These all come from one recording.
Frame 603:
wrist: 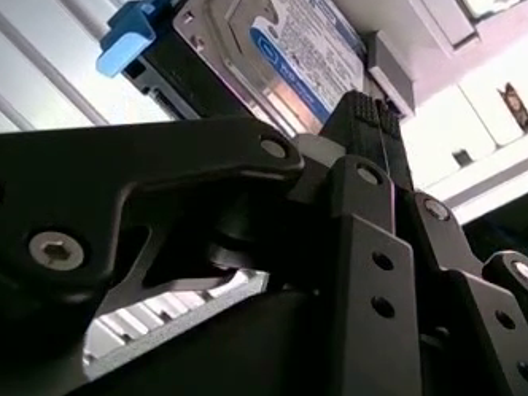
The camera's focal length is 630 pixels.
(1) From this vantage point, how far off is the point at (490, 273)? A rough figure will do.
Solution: 12 cm.
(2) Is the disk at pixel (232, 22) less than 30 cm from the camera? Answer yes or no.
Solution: yes
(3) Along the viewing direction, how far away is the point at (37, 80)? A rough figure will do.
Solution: Roughly 36 cm from the viewpoint.
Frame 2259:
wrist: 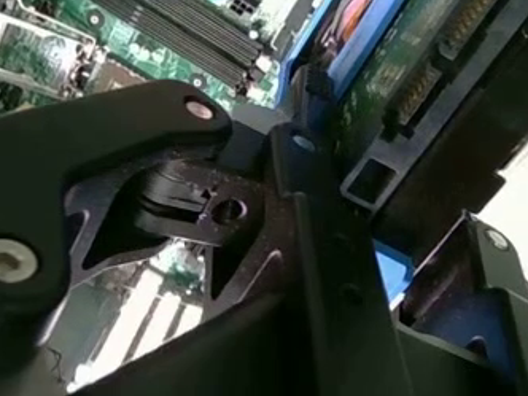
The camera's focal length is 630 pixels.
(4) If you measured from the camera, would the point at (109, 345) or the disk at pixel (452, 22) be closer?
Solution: The disk at pixel (452, 22) is the nearer one.
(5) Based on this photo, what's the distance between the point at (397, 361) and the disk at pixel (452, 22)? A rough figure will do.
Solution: Just about 7 cm.
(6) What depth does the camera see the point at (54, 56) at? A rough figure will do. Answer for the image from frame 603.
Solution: About 35 cm from the camera.
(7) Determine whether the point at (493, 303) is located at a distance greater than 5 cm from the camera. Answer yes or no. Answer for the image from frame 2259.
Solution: yes
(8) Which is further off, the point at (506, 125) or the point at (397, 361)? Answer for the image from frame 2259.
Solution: I'd go with the point at (506, 125).
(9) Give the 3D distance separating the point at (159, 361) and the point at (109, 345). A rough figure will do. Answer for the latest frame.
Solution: roughly 39 cm
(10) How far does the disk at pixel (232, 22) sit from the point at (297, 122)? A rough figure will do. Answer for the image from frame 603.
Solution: About 4 cm, straight-line.
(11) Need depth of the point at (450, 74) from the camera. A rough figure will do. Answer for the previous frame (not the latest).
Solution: It's 32 cm away.
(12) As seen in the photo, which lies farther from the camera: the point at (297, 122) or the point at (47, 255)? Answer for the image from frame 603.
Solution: The point at (297, 122) is the more distant one.
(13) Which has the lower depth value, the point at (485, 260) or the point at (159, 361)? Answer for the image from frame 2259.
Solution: Should be the point at (159, 361).
